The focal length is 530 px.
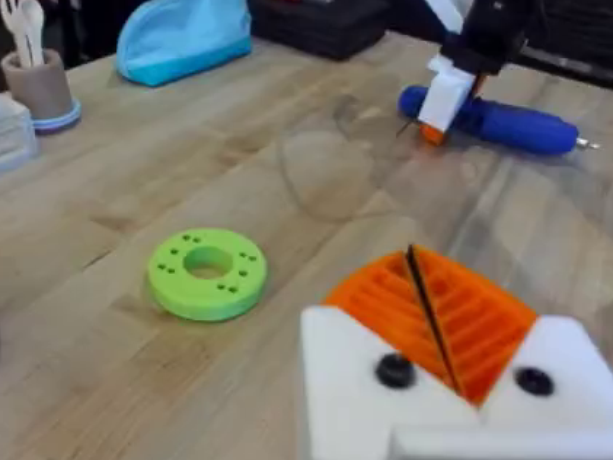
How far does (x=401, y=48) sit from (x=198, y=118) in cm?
42.6

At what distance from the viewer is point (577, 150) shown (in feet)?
2.153

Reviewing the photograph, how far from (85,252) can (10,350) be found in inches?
4.05

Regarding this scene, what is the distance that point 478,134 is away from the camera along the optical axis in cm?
64.6

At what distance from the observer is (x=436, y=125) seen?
0.594 meters

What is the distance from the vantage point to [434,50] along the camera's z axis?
902 millimetres

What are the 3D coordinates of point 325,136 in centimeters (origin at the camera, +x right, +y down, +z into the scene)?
(2.1, -10.9, 62.0)

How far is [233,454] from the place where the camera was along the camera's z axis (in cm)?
29.7

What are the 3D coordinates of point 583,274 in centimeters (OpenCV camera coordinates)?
(23.5, 3.8, 46.6)

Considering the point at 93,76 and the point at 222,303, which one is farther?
the point at 93,76

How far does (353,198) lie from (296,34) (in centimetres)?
40.5

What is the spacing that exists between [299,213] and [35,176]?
25.4 centimetres

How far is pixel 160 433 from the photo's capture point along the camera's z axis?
11.88 inches

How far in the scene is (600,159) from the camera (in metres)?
0.645

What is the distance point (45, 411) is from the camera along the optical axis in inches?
11.94

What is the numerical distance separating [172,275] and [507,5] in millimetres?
410

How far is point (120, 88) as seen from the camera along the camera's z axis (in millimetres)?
663

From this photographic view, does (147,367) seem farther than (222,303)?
No

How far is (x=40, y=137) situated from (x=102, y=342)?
303mm

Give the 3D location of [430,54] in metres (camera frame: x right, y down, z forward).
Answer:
(0.199, -0.284, 0.880)

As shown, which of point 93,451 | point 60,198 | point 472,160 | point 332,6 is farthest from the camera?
point 332,6

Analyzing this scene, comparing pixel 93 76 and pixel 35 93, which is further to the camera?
pixel 93 76

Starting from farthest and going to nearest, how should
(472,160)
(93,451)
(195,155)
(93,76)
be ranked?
(93,76) → (472,160) → (195,155) → (93,451)
